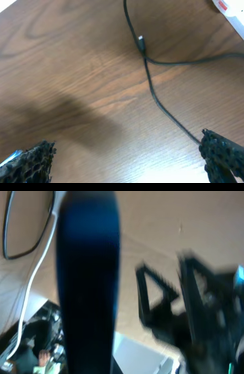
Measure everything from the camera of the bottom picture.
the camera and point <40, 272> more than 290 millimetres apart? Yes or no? yes
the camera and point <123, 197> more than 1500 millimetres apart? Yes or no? no
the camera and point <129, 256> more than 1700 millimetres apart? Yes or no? no
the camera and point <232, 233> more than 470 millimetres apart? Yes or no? yes
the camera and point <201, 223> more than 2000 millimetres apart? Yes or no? no
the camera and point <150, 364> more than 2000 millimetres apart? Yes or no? yes
